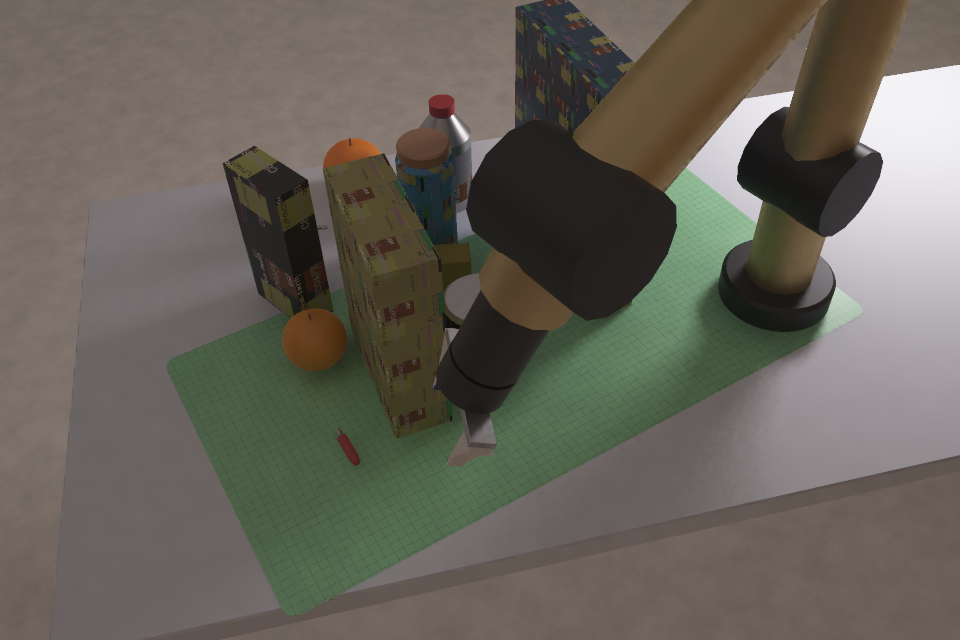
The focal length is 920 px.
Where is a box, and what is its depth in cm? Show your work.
Pixel: (279, 232)
Edge pixels: (258, 148), (303, 310)
Size in the image = sqrt((303 - 258)**2 + (310 - 148)**2) = 168 px
Real size ~ 17.5 cm
Distance = focal length * real size / size in the image = 920 * 17.5 / 168 = 95.8 cm
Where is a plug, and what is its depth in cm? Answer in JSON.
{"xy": [347, 447], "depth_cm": 88.9}
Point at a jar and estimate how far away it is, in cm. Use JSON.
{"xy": [429, 181], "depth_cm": 98.9}
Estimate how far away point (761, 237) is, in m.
0.957
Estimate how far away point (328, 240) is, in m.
1.115
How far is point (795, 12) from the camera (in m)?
0.612
